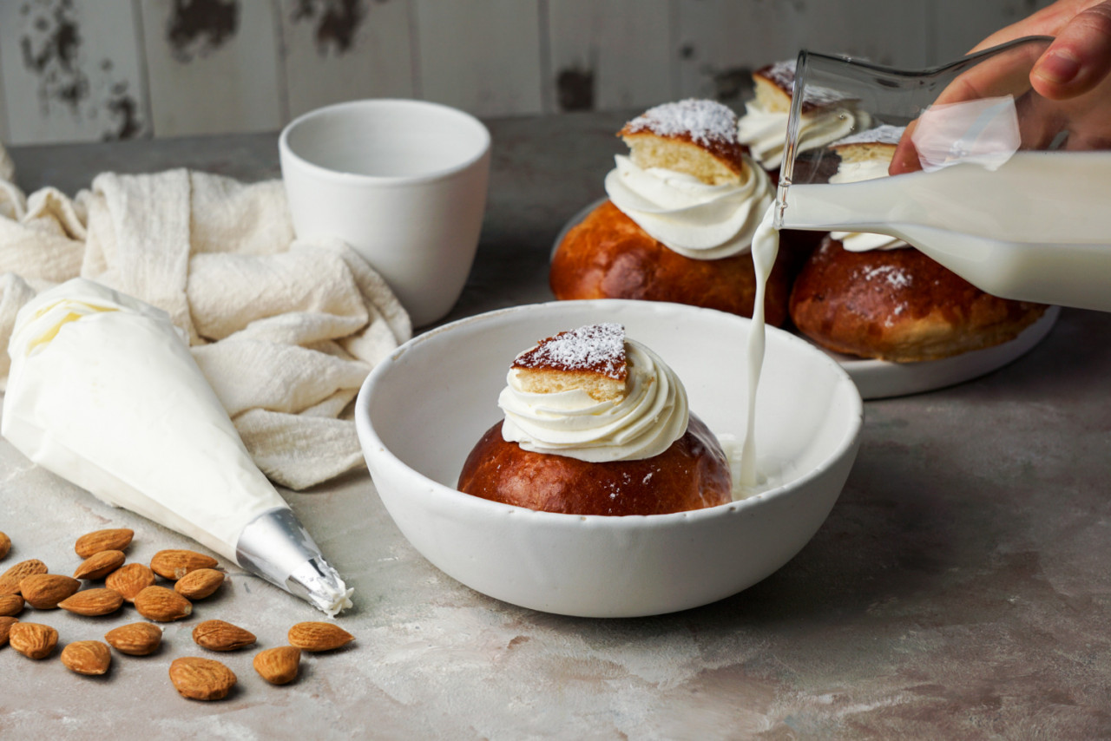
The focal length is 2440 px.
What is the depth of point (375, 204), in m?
1.192
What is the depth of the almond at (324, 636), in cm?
94.1
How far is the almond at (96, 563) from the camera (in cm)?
98.0
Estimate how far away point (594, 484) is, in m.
0.957
